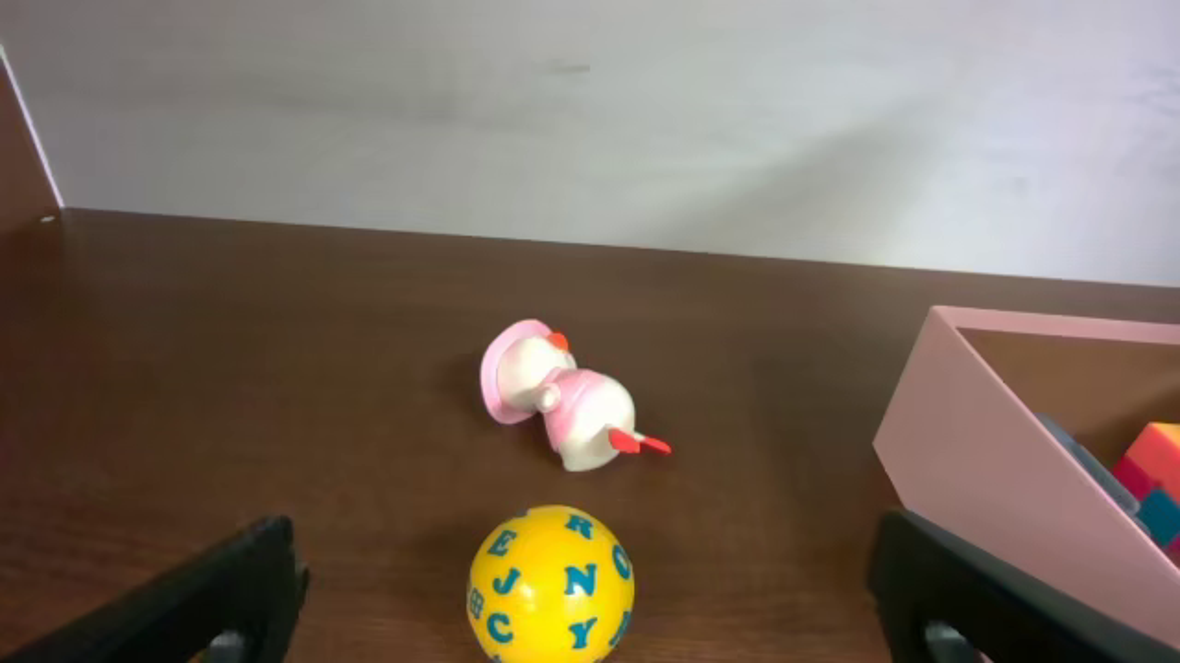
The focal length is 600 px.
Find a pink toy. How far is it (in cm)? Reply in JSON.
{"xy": [535, 380], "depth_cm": 35.0}
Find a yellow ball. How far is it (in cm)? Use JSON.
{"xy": [550, 586], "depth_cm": 21.8}
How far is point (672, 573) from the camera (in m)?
0.29
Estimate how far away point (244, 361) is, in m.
0.41
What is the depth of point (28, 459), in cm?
32.4
